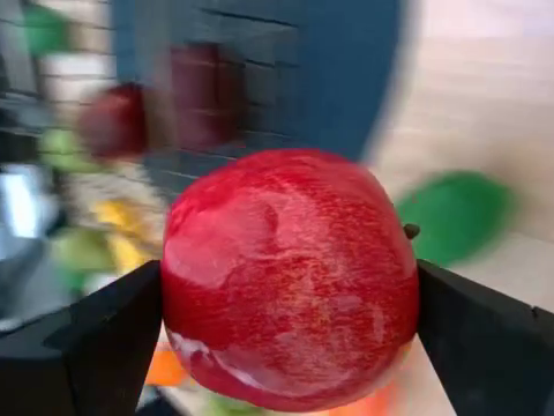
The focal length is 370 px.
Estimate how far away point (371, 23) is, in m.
0.218
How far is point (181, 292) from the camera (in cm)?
9.0
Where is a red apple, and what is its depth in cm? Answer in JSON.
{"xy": [289, 277], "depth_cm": 8.2}
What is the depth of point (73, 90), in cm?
58.2
